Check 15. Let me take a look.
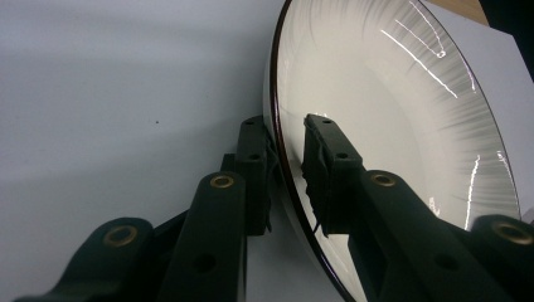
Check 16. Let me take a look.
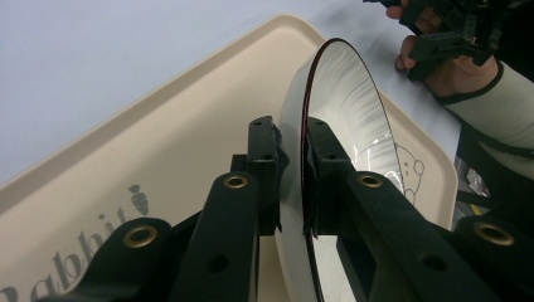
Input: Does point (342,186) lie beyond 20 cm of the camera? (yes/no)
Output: no
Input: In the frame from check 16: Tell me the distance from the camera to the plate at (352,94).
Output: 17.7 cm
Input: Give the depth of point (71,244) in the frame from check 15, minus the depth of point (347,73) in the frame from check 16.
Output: -9.6 cm
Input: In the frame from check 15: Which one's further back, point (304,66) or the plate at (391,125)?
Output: the plate at (391,125)
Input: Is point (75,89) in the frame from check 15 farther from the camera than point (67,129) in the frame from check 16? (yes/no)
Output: no
